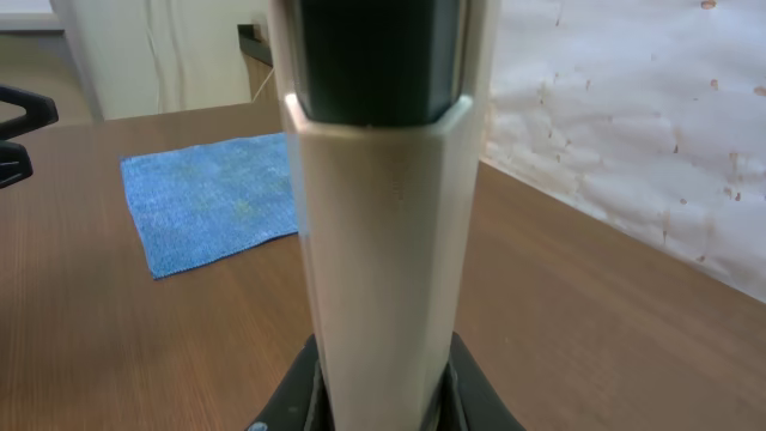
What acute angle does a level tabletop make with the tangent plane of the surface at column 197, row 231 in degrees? 1 deg.
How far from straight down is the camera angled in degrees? 57 deg.
